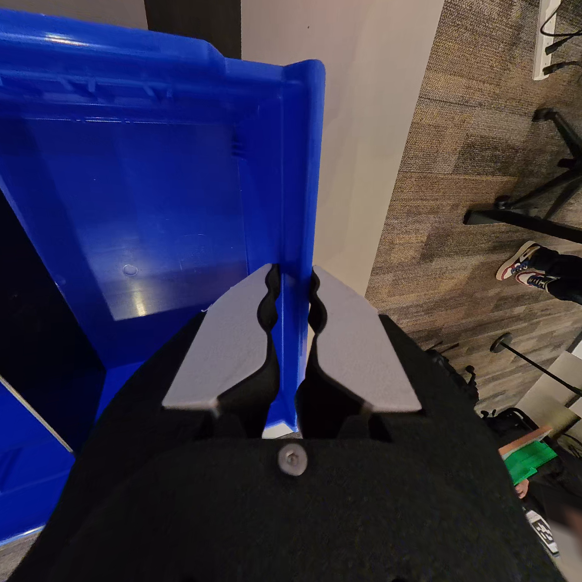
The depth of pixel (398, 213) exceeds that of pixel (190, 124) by 100.6 cm.
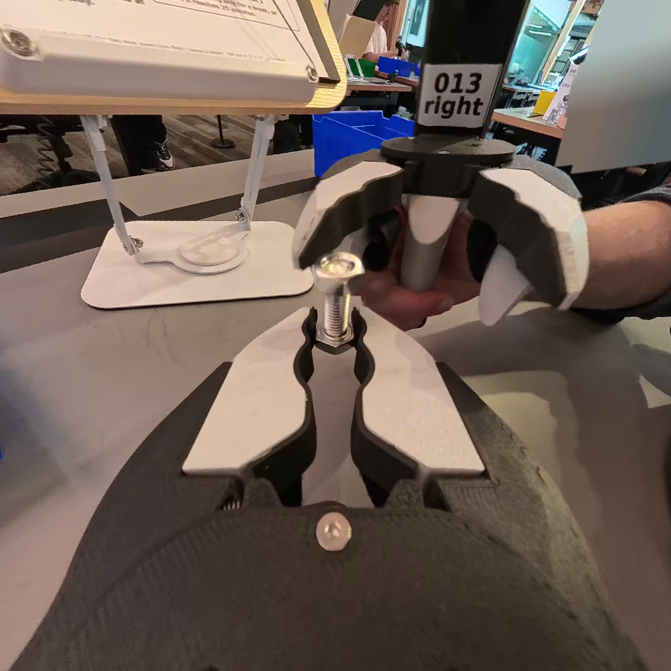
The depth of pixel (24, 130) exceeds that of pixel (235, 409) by 125.0 cm.
